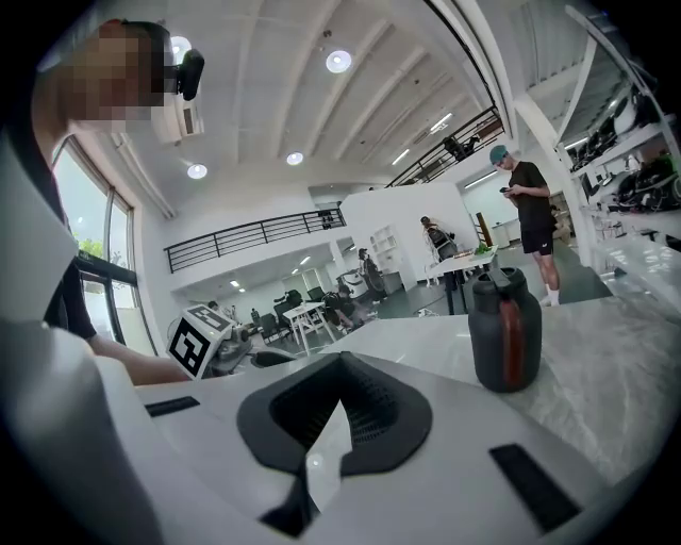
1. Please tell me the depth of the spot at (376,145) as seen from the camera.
590.9 centimetres
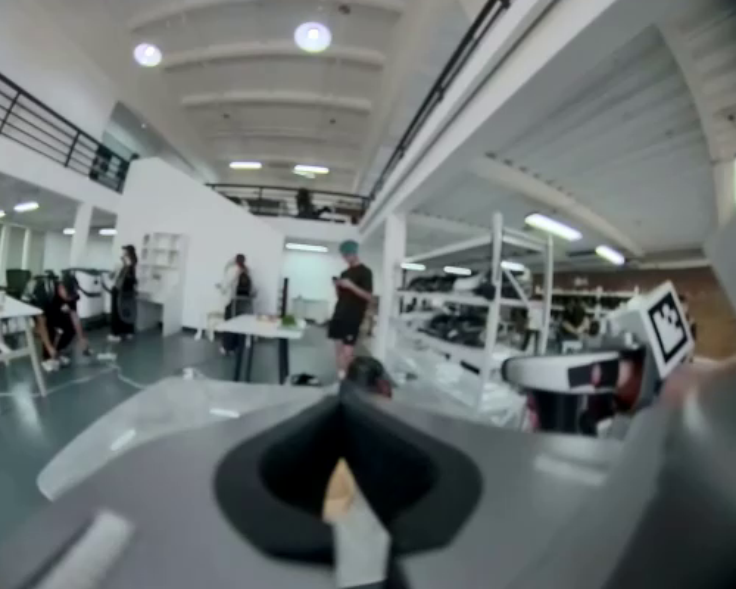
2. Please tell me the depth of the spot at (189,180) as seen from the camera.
313.3 centimetres
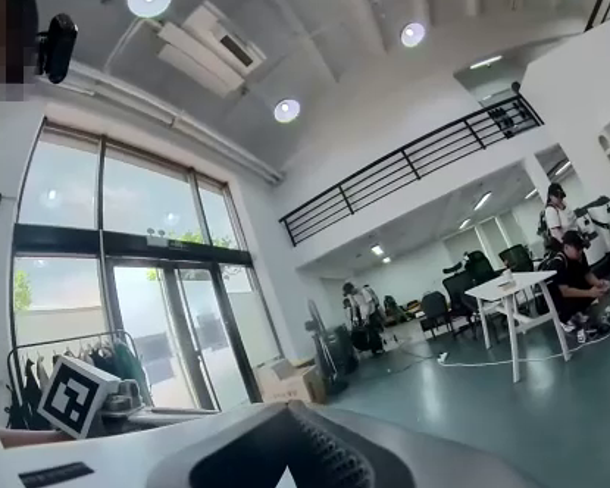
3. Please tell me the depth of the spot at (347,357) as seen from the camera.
338.6 centimetres
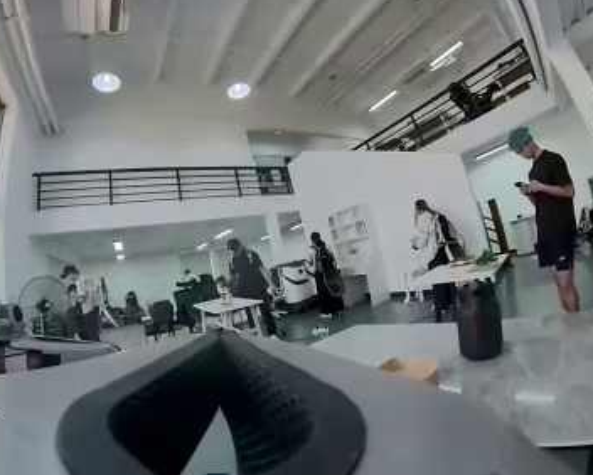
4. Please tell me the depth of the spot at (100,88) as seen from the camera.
319.7 centimetres
